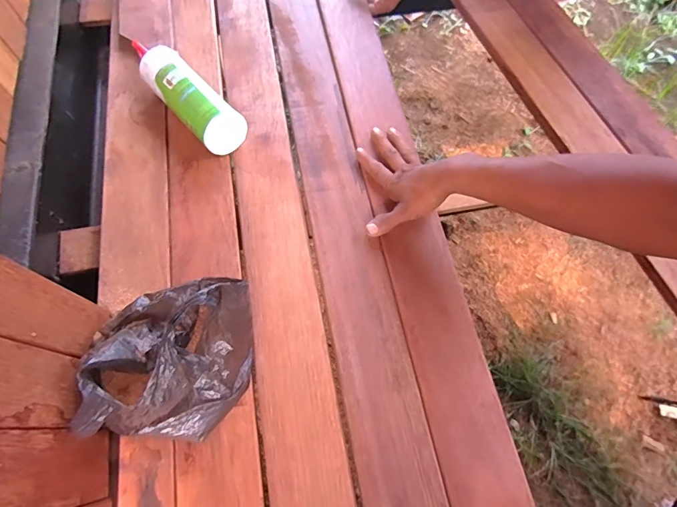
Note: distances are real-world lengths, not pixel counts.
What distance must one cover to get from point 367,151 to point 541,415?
103.8cm

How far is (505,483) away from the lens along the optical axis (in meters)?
0.421

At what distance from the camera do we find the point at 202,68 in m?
0.651

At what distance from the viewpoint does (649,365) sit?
122.7 cm

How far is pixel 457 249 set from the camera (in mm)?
1399

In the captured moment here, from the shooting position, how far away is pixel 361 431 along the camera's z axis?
439 mm

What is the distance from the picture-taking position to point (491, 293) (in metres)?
1.321

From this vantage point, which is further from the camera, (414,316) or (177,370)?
(414,316)

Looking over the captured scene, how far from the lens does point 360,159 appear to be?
57.5 cm

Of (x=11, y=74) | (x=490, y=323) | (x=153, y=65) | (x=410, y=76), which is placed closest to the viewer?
(x=11, y=74)

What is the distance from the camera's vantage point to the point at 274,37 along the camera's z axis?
0.685 m

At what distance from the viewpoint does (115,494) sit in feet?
1.323

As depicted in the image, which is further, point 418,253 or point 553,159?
point 418,253

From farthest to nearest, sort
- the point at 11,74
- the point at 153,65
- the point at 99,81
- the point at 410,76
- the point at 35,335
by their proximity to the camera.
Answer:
the point at 410,76 → the point at 99,81 → the point at 153,65 → the point at 11,74 → the point at 35,335

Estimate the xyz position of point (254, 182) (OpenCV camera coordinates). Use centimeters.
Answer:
(-12.1, -10.2, 56.6)

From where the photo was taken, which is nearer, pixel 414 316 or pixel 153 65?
pixel 414 316

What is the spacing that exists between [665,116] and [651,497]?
1.333 m

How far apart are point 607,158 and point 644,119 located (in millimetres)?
381

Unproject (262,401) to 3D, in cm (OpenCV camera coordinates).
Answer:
(-8.7, 16.9, 44.8)

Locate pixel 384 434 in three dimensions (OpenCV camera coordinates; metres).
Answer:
(0.052, 0.201, 0.436)

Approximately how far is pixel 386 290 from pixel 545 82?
0.463 meters

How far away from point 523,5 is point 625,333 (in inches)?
41.05

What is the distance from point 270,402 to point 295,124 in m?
0.404
